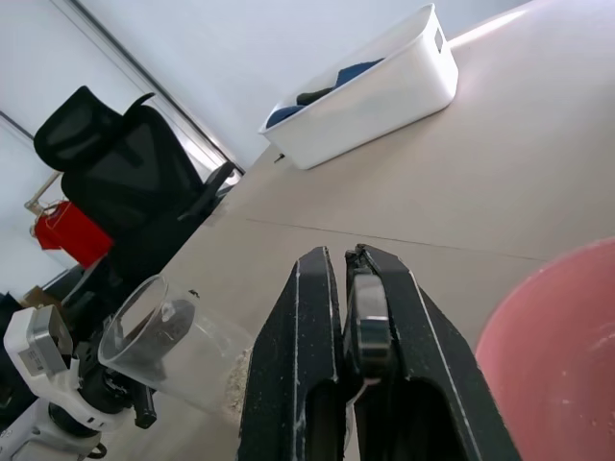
<question>Are the camera and the point at <147, 287> separated by more than 17cm?</question>
<answer>yes</answer>
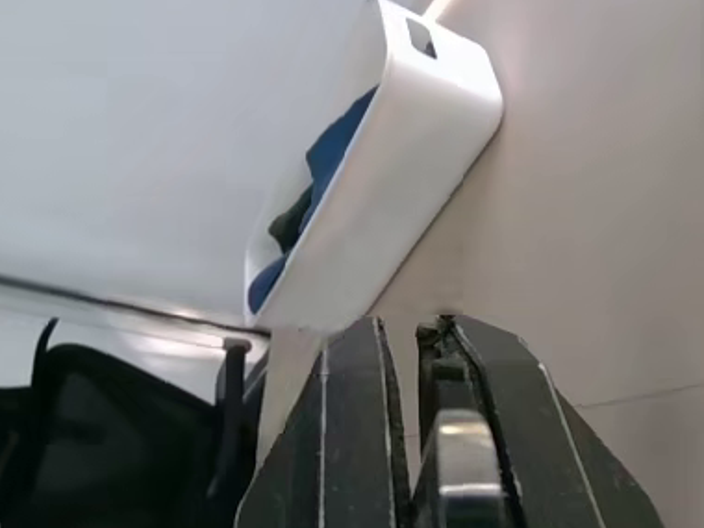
<question>Are the camera and the point at <567, 275> separated by more than 20cm?</question>
<answer>yes</answer>
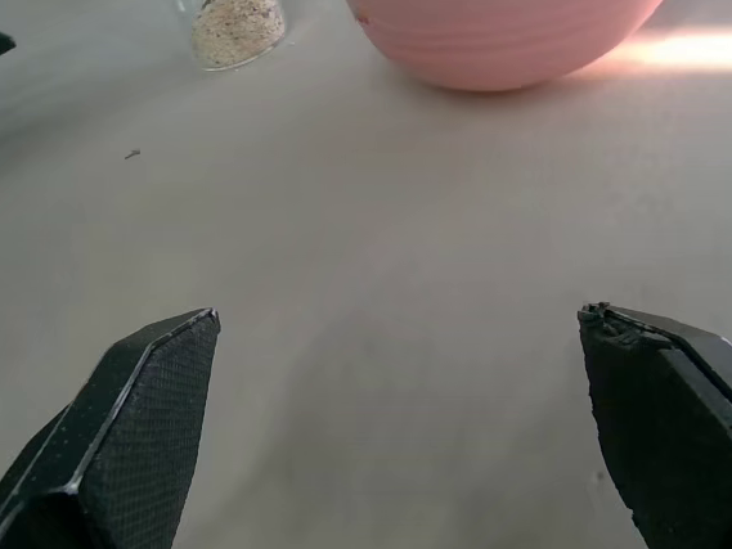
<question>Are the camera and the point at <615, 414> separated by more than 4cm?</question>
<answer>yes</answer>
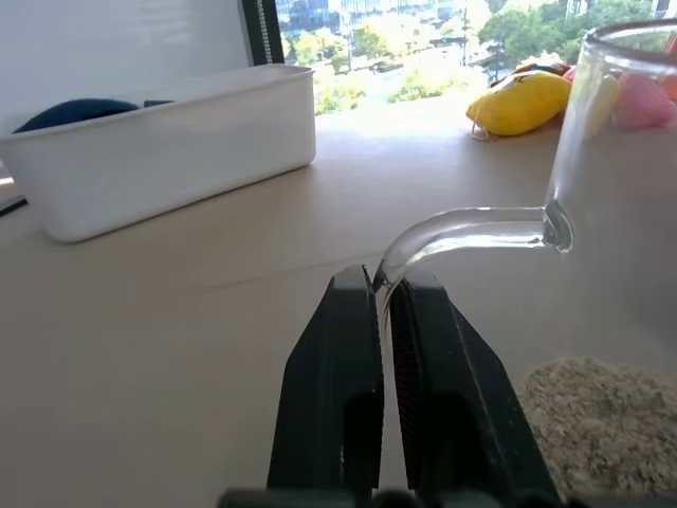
<question>Are the camera and the point at <485, 199> separated by more than 70cm?</question>
<answer>no</answer>
